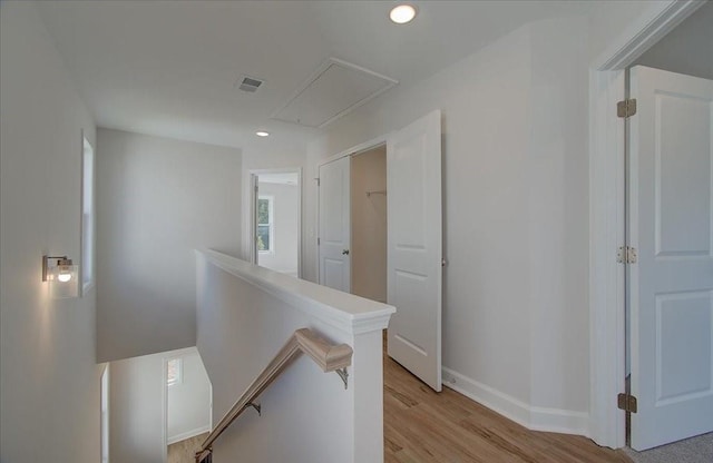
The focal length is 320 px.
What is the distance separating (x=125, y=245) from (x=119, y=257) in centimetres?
16

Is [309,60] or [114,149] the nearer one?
[309,60]

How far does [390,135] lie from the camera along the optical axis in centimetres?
279

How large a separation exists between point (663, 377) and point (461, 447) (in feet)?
3.66

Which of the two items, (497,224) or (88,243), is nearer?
(497,224)

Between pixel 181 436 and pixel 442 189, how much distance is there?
654 centimetres

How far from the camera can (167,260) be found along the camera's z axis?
411cm

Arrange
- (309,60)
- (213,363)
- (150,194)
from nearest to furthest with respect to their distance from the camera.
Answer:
(309,60), (213,363), (150,194)

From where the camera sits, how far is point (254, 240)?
4.55 m

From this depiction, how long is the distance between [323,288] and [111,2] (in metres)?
1.91

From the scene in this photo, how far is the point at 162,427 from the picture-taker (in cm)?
511

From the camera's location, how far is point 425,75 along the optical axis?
8.07 ft

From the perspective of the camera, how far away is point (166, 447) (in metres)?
5.27

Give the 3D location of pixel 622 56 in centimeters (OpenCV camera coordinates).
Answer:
(132, -87, 157)

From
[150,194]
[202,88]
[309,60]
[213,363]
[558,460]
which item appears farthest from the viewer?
[150,194]

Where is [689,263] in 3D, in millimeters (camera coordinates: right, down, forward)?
(1793, 171, 1702)

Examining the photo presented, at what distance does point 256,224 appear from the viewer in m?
4.64

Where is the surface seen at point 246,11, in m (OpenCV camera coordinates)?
(-0.61, -1.23, 1.76)

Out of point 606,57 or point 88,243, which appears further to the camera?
point 88,243

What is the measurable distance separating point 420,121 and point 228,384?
2.65m

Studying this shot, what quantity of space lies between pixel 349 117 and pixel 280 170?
156 centimetres

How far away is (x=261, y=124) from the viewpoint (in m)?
3.61

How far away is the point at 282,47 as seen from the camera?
211 centimetres
